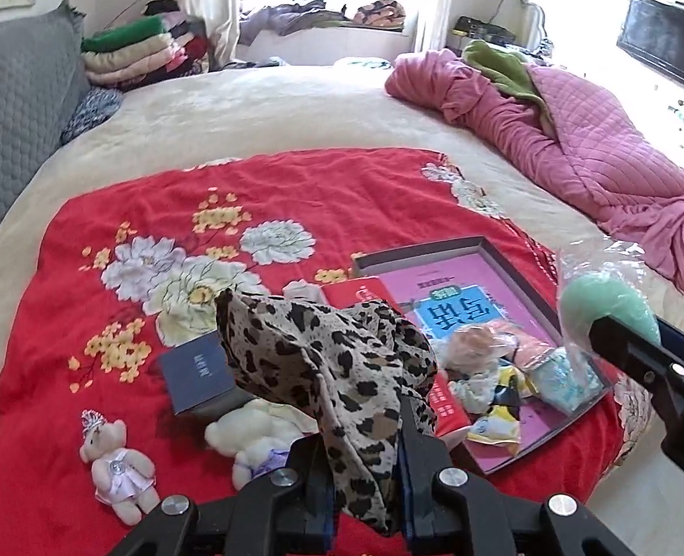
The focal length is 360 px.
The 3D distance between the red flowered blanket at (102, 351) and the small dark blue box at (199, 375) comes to 17.8 centimetres.
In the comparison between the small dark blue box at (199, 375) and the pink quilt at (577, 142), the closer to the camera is the small dark blue box.
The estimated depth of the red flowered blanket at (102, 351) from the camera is 35.8 centimetres.
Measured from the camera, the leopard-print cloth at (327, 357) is 9.2 centimetres away.
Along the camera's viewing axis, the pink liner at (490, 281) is 49.1 centimetres out.
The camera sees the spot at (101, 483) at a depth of 22.3 centimetres.
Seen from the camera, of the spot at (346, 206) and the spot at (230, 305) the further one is the spot at (346, 206).
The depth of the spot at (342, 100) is 113.3 centimetres.
